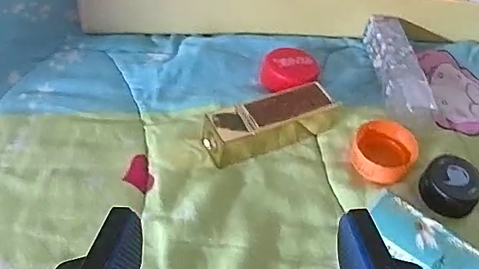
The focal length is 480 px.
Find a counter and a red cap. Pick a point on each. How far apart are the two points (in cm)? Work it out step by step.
Counter: at (67, 154), depth ≈ 19.6 cm
Red cap: at (292, 66), depth ≈ 24.5 cm
Gap in the image plane ≈ 10.9 cm
Depth gap = 24.5 − 19.6 = 4.9 cm
Straight-line distance = √(gap in the image plane² + depth gap²) = √(10.9² + 4.9²) = 12.0 cm
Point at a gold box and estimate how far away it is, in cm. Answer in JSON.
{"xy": [272, 124], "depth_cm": 20.7}
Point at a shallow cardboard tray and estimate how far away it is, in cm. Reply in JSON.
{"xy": [284, 18], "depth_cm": 27.6}
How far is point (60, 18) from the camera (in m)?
0.27
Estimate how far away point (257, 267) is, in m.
0.17
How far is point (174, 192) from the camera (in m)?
0.19
